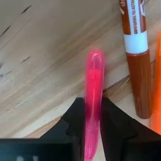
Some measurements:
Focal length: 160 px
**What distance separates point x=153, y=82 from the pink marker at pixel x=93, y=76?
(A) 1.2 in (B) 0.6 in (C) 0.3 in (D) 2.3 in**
A

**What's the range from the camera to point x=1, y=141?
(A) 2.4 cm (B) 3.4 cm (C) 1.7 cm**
B

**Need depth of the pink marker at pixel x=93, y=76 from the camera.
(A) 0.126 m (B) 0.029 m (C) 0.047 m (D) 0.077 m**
D

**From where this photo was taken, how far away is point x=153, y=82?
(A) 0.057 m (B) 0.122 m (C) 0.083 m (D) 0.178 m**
C

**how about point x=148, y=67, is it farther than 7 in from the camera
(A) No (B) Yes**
A

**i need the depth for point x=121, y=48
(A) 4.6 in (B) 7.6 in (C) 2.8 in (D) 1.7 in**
C

